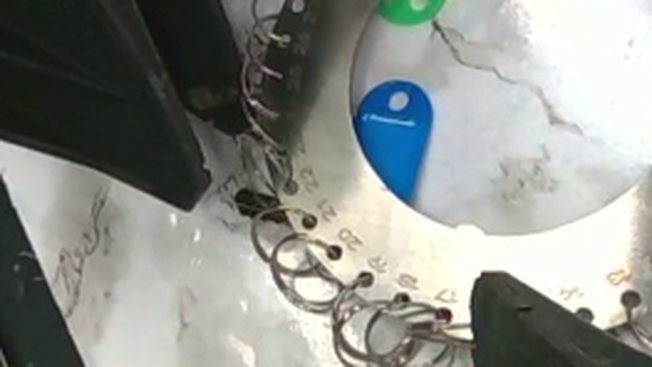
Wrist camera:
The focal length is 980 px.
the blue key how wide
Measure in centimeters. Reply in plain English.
2.1 centimetres wide.

